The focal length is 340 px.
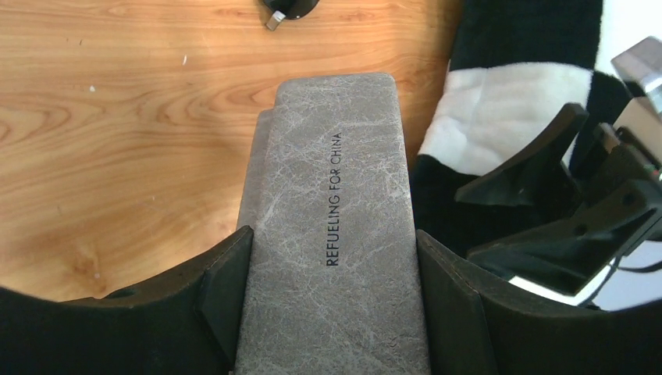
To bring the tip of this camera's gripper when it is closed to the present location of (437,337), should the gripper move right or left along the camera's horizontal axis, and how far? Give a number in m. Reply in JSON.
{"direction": "right", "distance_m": 0.032}

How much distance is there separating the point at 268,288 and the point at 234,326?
0.017 meters

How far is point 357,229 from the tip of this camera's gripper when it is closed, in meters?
0.021

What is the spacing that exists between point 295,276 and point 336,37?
28.9 centimetres

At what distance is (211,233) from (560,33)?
407 millimetres

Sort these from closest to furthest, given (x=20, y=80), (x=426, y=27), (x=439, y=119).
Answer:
(x=20, y=80) < (x=439, y=119) < (x=426, y=27)

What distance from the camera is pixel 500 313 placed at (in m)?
0.070

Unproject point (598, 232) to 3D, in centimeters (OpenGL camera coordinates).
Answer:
(16.9, -2.7, -21.5)

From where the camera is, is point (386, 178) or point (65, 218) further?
point (65, 218)

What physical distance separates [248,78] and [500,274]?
0.260m

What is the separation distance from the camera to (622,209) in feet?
0.671

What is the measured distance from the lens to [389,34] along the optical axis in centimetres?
39.6

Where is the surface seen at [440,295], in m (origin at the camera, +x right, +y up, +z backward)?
(0.031, -0.031, -0.100)

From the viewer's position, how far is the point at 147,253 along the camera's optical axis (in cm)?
23.4

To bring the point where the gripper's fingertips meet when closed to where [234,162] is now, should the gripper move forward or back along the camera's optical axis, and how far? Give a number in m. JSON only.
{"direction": "forward", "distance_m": 0.125}

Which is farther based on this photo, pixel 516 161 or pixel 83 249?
pixel 516 161

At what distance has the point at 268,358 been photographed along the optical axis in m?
0.110

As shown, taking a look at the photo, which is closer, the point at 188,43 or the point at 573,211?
the point at 188,43

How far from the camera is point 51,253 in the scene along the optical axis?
0.655 feet

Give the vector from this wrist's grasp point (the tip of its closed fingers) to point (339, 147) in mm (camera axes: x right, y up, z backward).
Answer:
(2, 39, -6)

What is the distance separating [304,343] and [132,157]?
7.39 inches

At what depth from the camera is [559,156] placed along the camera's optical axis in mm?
282

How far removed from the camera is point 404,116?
0.417m

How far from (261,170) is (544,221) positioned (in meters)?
0.269

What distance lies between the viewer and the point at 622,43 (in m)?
0.357

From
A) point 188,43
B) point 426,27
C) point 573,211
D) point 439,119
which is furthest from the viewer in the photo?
point 426,27

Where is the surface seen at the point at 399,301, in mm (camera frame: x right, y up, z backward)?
(21, -37, -113)
